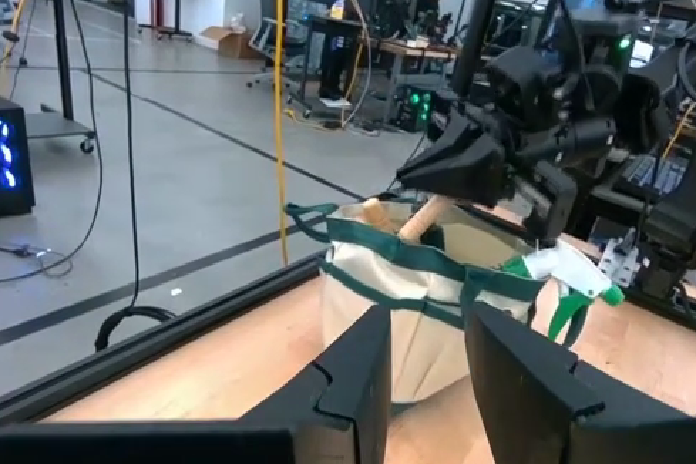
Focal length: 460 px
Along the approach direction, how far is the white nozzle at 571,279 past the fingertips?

231 mm.

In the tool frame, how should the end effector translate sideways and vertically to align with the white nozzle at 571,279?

Right by 137 mm, down by 98 mm.

